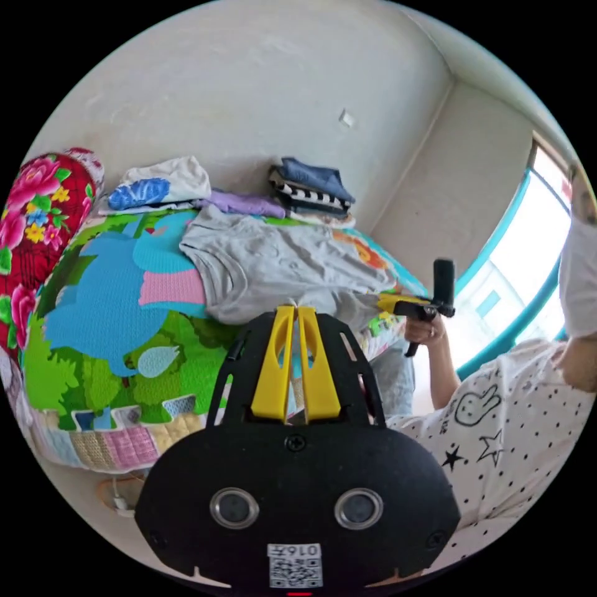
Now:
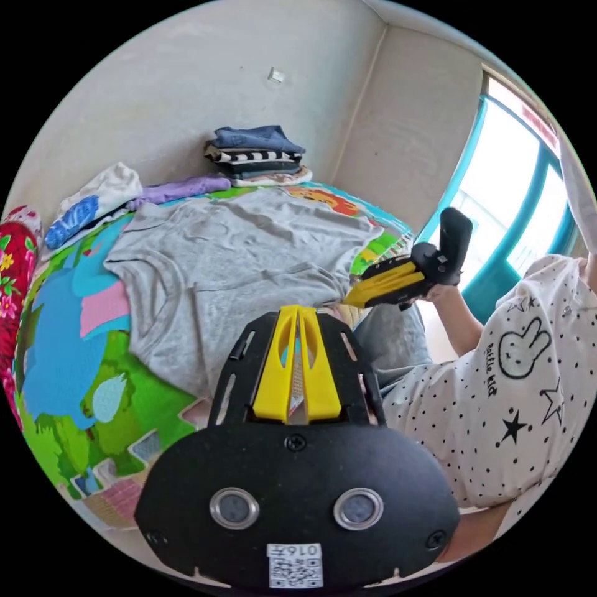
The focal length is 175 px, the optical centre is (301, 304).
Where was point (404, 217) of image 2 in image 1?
[426, 282]
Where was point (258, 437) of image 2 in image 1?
on the gripper
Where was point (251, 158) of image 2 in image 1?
[308, 196]
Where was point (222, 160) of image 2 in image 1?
[284, 190]
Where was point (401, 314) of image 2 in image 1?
[397, 369]
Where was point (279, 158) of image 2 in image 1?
[331, 202]
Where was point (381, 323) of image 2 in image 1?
[378, 372]
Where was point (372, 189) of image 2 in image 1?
[405, 248]
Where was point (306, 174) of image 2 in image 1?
[350, 221]
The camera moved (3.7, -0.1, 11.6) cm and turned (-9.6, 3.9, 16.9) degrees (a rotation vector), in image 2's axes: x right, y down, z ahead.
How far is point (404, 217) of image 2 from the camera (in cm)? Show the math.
Same point in image 1: (426, 282)
Lens distortion: too large to triangulate
Depth by eye ~ 175.0 cm
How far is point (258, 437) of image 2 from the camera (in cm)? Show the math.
Same point in image 1: it moves with the camera, so can't triangulate
Depth by eye ~ 4.7 cm
